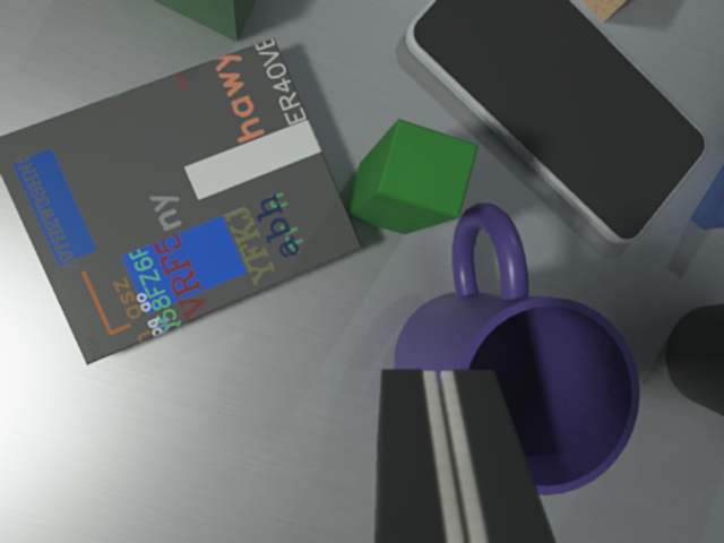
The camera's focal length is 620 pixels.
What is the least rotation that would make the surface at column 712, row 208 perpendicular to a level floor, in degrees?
0°
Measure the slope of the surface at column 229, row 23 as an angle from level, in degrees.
90°
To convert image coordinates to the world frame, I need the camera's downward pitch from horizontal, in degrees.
80°
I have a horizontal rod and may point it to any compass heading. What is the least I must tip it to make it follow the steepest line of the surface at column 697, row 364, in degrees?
83°
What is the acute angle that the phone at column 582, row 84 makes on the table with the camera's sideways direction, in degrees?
41°
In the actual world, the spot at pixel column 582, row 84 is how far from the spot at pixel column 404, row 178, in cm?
14.2 cm
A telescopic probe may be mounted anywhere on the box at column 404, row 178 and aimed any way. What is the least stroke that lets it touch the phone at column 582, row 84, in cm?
4.3 cm
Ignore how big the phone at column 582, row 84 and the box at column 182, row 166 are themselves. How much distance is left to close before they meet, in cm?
6.0 cm
